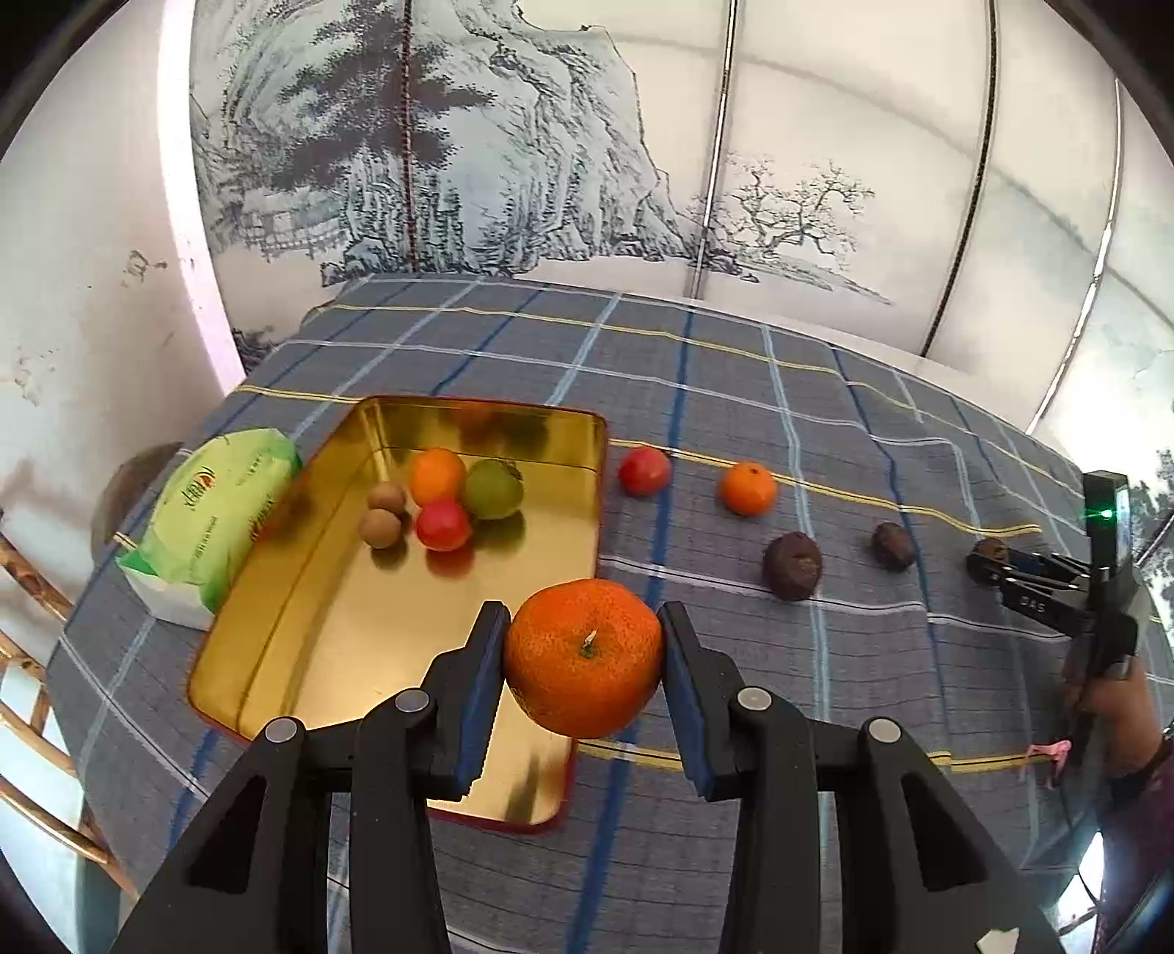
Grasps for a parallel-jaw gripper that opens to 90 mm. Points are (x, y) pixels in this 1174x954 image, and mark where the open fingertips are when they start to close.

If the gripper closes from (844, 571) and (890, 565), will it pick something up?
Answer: No

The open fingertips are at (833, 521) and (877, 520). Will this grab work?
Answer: No

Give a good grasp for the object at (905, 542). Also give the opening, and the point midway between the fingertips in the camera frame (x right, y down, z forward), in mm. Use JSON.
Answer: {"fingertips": [[860, 528], [916, 580]], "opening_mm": 60, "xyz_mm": [220, 40, 272]}

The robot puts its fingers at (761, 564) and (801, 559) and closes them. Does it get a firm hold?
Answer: No

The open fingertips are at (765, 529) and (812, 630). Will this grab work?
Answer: Yes

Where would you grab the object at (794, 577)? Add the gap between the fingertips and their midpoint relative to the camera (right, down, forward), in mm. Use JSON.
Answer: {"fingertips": [[746, 549], [825, 602]], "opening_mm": 61, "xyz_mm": [123, 47, 254]}

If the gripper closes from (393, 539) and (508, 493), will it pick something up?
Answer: No

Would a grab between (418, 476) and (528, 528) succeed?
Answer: Yes

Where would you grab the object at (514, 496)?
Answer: [[406, 547], [527, 486]]

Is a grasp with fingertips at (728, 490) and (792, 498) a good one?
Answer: No

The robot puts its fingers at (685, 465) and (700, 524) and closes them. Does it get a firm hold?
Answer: No

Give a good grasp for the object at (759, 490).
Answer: [[695, 499], [788, 498]]

